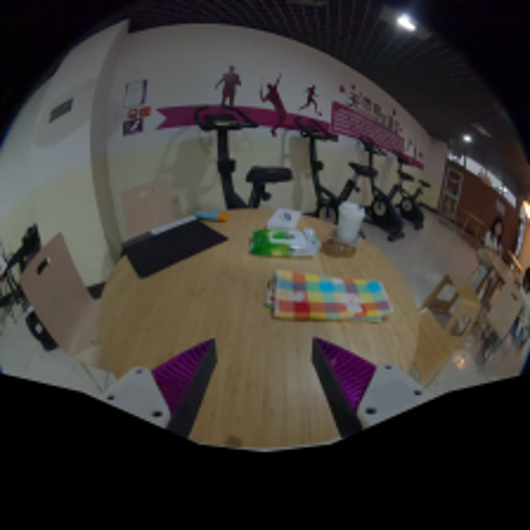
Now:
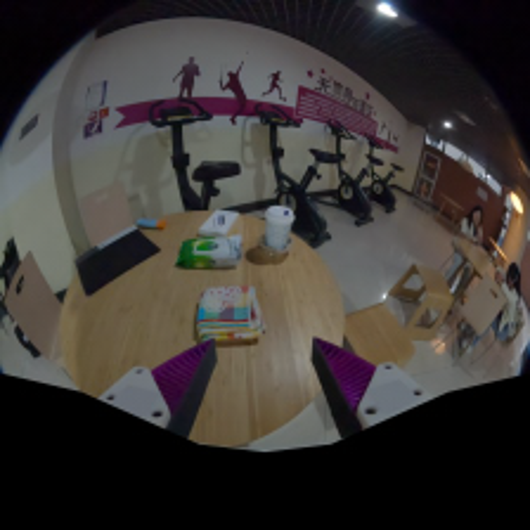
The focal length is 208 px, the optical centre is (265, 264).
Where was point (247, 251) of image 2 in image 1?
[322, 244]
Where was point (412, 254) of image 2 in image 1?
[440, 270]
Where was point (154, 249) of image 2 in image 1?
[221, 238]
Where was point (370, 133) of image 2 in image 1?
[398, 150]
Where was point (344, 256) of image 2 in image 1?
hidden
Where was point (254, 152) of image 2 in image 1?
[293, 165]
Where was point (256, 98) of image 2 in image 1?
[294, 111]
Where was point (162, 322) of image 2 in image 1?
[245, 305]
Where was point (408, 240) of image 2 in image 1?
[437, 255]
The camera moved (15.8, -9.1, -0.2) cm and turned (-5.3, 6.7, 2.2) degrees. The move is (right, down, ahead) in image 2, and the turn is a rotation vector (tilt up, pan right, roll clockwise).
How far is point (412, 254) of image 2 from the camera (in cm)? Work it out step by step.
Same point in image 1: (440, 270)
Lens distortion: too large to triangulate
Estimated depth: about 249.8 cm
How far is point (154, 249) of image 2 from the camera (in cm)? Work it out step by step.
Same point in image 1: (221, 238)
Lens distortion: too large to triangulate
Estimated depth: about 65.7 cm
